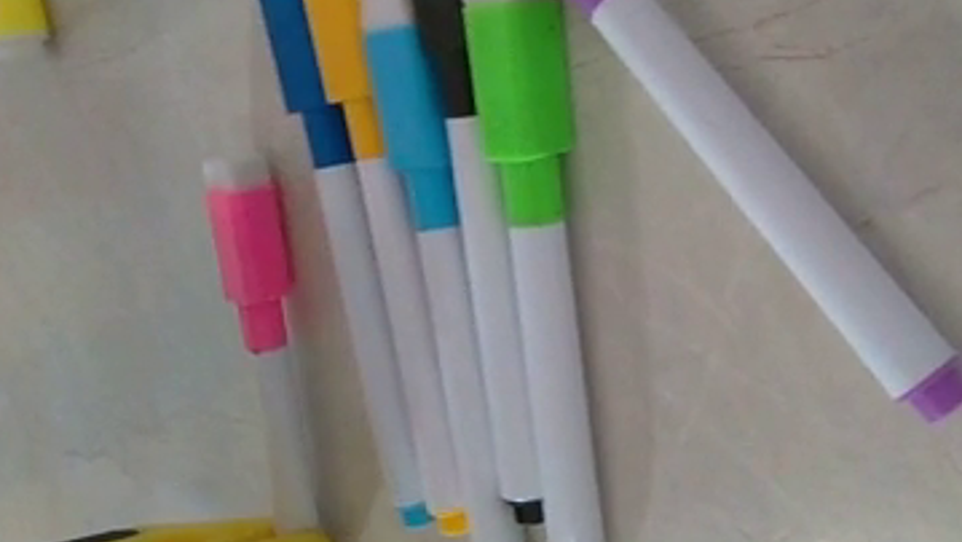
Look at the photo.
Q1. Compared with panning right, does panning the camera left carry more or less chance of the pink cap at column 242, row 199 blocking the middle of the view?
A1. more

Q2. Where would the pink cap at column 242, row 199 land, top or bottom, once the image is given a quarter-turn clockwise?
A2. top

